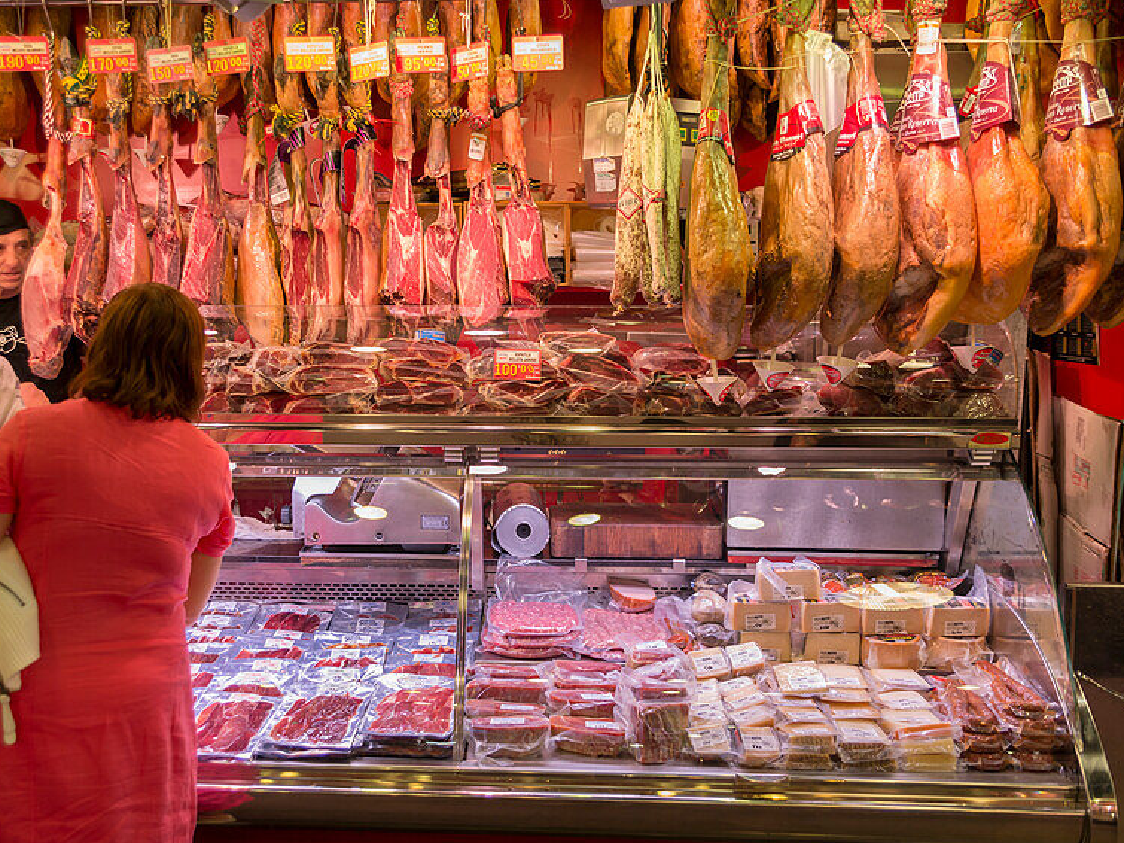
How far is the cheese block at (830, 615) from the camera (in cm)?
311.5
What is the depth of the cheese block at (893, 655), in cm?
309.4
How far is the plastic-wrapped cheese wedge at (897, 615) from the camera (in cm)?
311.3
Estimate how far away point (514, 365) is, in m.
3.248
